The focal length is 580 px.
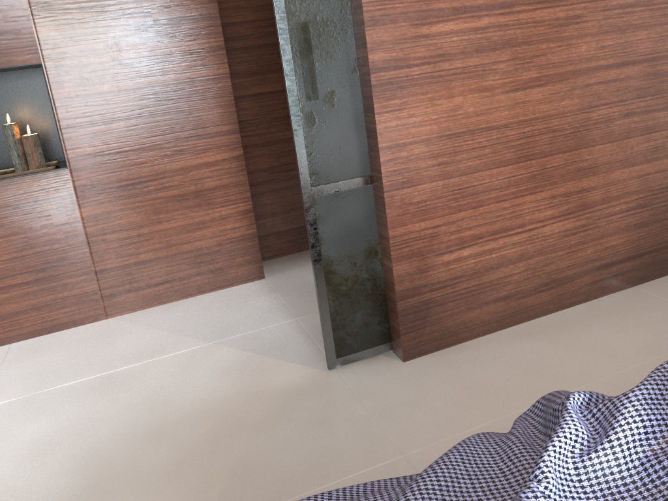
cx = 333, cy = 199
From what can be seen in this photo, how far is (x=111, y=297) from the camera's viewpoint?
9.70ft

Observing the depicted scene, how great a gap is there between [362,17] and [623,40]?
43.9 inches

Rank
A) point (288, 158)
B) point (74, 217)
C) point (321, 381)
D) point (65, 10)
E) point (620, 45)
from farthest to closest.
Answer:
point (288, 158) > point (74, 217) > point (65, 10) > point (620, 45) > point (321, 381)

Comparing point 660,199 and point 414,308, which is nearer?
point 414,308

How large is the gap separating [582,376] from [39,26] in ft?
8.77

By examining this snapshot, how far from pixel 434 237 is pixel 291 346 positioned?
78 cm

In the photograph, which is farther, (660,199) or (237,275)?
(237,275)

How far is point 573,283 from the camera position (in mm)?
2406

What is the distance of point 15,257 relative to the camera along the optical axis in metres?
2.77

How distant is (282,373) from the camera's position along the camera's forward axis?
222 cm

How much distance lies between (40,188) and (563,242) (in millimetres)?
2382

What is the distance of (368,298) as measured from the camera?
219 cm

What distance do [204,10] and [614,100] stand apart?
1.93m

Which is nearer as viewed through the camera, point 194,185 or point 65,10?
point 65,10

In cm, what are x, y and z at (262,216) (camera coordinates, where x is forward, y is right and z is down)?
(347, -43, 11)

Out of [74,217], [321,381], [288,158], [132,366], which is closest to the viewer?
[321,381]

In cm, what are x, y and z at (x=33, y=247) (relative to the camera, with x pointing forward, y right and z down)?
(279, -145, 23)

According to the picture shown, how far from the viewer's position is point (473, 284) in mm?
2228

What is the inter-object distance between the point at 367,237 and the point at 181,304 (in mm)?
1352

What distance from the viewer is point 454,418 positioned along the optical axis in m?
1.82

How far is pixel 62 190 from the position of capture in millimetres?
2786

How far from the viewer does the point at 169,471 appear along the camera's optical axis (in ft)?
5.74

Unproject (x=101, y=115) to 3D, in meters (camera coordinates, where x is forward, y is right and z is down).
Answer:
(2.79, -1.12, -0.41)
